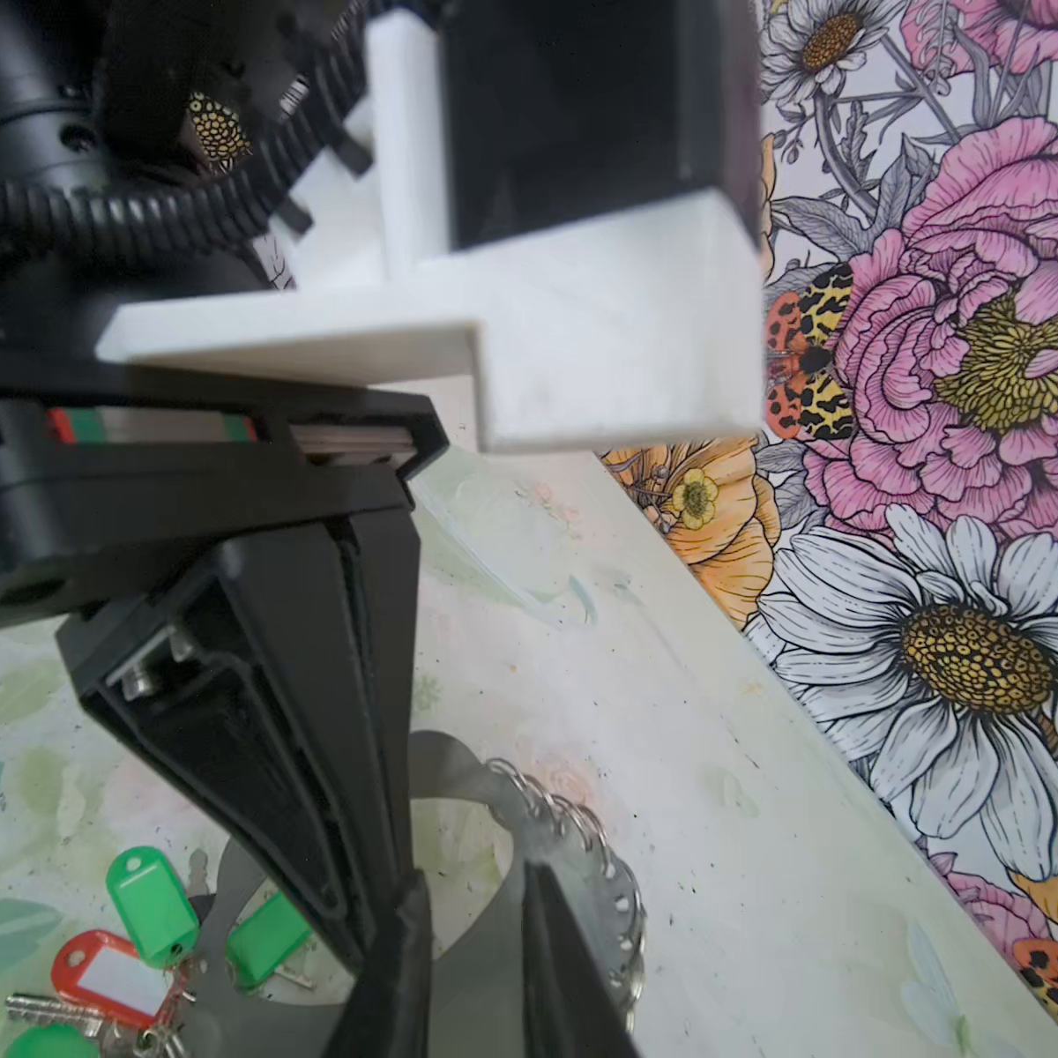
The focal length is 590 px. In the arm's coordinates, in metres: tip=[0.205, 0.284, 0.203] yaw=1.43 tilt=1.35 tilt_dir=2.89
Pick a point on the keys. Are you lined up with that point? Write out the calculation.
Keys: pixel (110, 975)
Spot straight below the gripper: below the picture
Gap right in the picture ≈ -0.054 m
Gap up in the picture ≈ 0.034 m
Picture right, in the arm's axes = (cos(yaw), sin(yaw)) = (cos(1.43), sin(1.43)) = (0.140, 0.990)
Picture up, in the arm's axes = (-sin(yaw), cos(yaw)) = (-0.990, 0.140)
Move = gap right × picture right + gap up × picture up = -0.054 × (0.140, 0.990) + 0.034 × (-0.990, 0.140) = (-0.041, -0.049) m
New position = tip + move = (0.205, 0.284) + (-0.041, -0.049) = (0.164, 0.235) m
Distance to move = √((-0.041)² + (-0.049)²) = 0.064 m
Lined up (within 0.02 m)? 0.064 ≥ 0.02, so no
